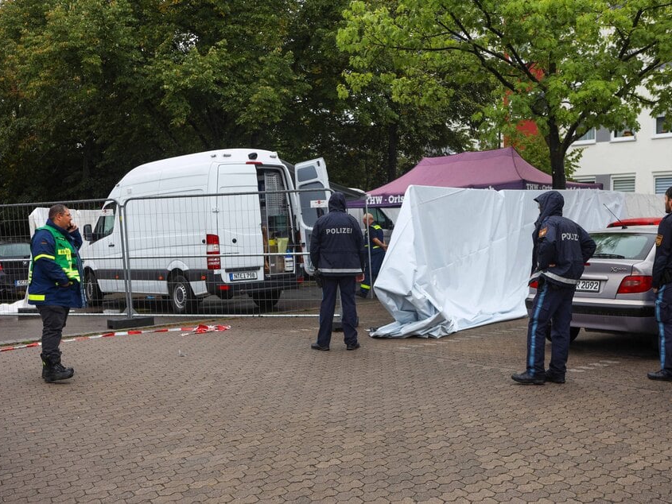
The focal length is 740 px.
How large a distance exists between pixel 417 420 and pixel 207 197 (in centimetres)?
659

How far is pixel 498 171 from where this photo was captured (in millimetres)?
15760

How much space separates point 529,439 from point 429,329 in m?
4.79

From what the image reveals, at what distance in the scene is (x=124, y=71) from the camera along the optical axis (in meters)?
20.6

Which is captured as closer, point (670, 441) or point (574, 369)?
point (670, 441)

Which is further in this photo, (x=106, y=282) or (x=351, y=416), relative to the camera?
(x=106, y=282)

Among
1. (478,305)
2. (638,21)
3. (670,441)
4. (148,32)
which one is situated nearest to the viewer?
(670,441)

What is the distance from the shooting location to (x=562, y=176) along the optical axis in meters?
15.2

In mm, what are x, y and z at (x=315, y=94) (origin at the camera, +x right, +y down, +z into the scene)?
(-656, -5012, 23524)

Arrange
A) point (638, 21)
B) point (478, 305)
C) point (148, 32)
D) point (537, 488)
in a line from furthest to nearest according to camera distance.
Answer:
point (148, 32), point (638, 21), point (478, 305), point (537, 488)

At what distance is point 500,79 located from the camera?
621 inches

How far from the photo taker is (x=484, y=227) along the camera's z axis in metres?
11.5

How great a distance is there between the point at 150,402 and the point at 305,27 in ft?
60.2

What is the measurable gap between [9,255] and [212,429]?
7.99 meters

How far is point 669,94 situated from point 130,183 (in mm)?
11779

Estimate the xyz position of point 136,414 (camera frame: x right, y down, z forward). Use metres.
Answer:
(-1.61, 1.31, 5.99)

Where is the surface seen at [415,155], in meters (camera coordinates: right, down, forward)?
(3.05, -3.70, 28.36)

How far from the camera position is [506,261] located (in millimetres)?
11870

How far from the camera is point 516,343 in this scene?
9.21 m

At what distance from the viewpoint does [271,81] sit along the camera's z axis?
20739 mm

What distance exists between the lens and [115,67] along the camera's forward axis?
20.8 meters

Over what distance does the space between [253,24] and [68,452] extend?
18.3 metres

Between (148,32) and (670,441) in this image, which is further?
(148,32)
